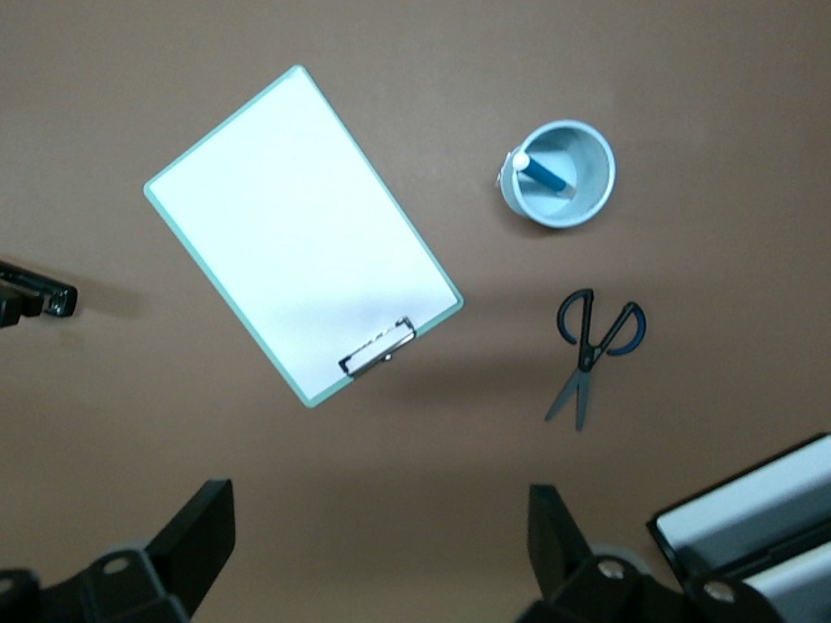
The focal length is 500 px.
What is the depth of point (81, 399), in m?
0.600
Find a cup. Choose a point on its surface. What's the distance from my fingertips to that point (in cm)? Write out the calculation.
Where the fingertips would meet: at (385, 496), depth ≈ 16.4 cm
Cup: at (573, 155), depth ≈ 50.9 cm
Ahead = object depth − fingertip depth = 50.9 − 16.4 = 34.5 cm
Right of the fingertips ≈ 16.8 cm
Down from the fingertips ≈ -22.1 cm
Total distance = √(ahead² + right² + down²) = √(34.5² + 16.8² + (-22.1)²) = 44.3 cm
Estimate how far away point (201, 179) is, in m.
0.545
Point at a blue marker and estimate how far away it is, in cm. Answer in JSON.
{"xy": [523, 162], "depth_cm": 41.8}
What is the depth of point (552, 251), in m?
0.546
